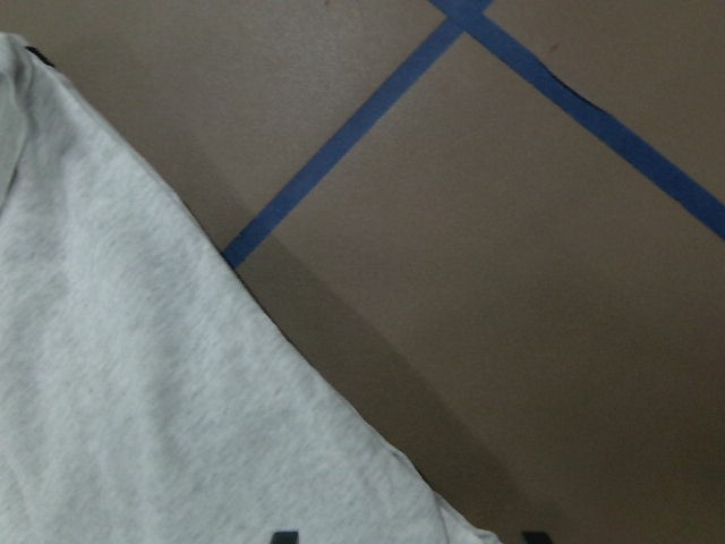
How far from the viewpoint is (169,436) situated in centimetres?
20.9

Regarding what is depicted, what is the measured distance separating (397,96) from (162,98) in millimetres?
112

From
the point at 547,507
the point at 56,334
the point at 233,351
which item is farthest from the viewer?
the point at 56,334

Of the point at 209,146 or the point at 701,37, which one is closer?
the point at 701,37

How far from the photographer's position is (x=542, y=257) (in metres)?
0.20

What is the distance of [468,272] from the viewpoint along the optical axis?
20.5 centimetres

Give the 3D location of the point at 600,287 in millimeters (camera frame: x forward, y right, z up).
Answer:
(194, 88, -6)

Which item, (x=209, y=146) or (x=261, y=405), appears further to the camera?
(x=209, y=146)

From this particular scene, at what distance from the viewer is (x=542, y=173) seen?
0.20 m

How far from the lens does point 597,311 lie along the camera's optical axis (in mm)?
193

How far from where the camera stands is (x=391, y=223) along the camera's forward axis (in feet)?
0.70

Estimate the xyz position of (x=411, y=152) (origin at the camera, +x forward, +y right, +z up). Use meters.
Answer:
(0.217, 0.020, 0.049)

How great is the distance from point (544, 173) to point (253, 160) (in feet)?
0.40

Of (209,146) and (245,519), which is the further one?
(209,146)

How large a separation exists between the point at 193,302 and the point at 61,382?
0.07 m

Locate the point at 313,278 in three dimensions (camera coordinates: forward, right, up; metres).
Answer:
(0.219, -0.021, -0.003)

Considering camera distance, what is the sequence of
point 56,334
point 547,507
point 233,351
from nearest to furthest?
1. point 547,507
2. point 233,351
3. point 56,334

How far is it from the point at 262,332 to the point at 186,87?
0.12 meters

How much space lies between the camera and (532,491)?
7.48 inches

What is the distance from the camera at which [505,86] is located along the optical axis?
212 millimetres

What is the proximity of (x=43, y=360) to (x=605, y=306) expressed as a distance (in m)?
0.23

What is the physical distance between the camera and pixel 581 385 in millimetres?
191

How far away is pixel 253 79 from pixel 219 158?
3.9cm
